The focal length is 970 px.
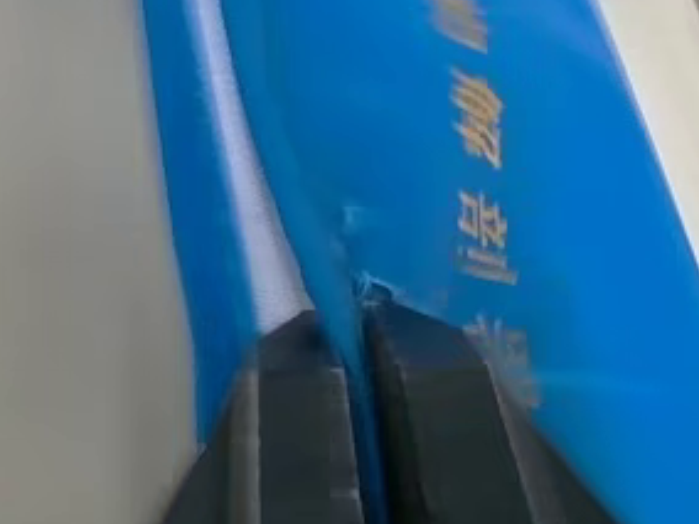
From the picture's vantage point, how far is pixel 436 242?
118 mm

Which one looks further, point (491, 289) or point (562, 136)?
point (562, 136)

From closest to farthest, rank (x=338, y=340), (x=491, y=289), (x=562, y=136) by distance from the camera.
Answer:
(x=338, y=340) < (x=491, y=289) < (x=562, y=136)

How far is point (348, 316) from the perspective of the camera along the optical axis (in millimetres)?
100

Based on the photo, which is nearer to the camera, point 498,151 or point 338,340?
point 338,340

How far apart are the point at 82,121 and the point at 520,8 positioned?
7.8cm

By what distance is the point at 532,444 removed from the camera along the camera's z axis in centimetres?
7.3

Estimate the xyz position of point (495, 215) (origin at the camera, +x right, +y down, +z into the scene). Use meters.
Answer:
(0.019, -0.006, 0.128)

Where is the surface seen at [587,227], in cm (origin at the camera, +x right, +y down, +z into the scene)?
(3.2, -0.5, 13.7)

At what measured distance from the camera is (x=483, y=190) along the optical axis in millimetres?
129

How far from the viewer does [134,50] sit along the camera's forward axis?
12.8cm

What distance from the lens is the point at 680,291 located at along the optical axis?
0.461 feet

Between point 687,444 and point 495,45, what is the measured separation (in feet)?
0.210

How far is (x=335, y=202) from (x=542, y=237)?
0.107 ft

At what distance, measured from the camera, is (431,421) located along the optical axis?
0.242 feet

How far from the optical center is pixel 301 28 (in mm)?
128

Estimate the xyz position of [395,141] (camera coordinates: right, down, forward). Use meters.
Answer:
(0.006, -0.015, 0.125)

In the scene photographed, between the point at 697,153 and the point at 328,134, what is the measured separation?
0.115m

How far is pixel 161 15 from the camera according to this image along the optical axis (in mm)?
132

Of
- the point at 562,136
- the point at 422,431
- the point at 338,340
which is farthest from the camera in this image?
the point at 562,136

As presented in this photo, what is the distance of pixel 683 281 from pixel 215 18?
0.075m

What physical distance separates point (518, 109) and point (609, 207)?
0.063ft

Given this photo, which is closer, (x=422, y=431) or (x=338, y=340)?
(x=422, y=431)
